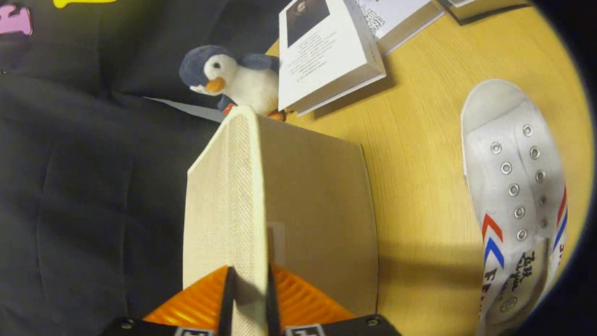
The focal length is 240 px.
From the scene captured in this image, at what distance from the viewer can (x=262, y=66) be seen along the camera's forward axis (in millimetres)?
362

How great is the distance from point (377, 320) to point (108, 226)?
950mm

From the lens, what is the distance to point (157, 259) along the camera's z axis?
72.9cm

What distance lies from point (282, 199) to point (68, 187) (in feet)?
3.09

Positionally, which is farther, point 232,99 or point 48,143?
point 48,143

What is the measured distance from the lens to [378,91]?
11.09 inches

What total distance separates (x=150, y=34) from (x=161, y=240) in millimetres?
866

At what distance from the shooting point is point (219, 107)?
46.9cm

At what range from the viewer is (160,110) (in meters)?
0.91

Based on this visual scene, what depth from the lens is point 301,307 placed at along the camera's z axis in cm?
8.7

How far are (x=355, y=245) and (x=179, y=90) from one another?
97.1cm

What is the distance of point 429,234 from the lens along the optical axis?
20.6cm

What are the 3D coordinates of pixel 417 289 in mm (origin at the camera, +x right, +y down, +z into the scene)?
(134, 141, 195)

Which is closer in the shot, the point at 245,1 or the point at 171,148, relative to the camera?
the point at 245,1

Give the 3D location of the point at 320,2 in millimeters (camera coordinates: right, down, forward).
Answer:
(52, -292, 282)

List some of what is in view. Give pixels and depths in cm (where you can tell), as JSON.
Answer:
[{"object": "box lid", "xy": [232, 205]}, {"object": "desk", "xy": [422, 117], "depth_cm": 23.0}]

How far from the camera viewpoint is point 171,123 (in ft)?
3.04

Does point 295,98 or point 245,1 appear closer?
point 295,98
